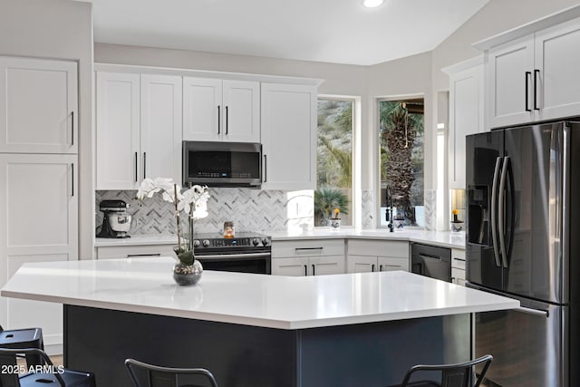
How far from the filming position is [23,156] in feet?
13.6

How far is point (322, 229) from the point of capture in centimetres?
562

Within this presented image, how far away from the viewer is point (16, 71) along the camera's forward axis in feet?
13.6

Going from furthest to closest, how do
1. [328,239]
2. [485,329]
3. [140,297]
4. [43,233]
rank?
[328,239] > [43,233] > [485,329] > [140,297]

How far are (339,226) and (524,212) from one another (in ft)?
8.65

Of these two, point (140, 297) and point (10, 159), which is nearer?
point (140, 297)

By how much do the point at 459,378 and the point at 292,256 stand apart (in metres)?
3.07

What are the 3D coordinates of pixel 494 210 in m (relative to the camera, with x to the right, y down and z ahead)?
(1.29, 0.11, 3.40)

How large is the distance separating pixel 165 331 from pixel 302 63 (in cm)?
387

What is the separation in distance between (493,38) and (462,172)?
4.24 ft

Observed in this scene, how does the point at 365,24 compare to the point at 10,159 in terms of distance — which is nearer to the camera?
the point at 10,159

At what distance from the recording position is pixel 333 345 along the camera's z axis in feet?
6.71

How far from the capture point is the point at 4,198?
4117mm

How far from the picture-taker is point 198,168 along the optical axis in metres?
4.80

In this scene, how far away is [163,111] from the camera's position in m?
4.77

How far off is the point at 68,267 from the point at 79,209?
4.63ft

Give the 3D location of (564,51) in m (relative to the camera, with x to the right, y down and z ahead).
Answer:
(1.65, -0.86, 3.24)

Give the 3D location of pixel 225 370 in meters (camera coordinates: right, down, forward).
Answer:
(-0.27, 0.72, 2.21)

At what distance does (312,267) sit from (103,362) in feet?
8.91

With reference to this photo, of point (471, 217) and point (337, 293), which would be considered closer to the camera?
point (337, 293)

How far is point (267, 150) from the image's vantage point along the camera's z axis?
5098mm

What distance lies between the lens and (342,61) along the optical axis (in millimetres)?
5648

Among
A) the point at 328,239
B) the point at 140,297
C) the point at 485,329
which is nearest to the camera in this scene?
the point at 140,297
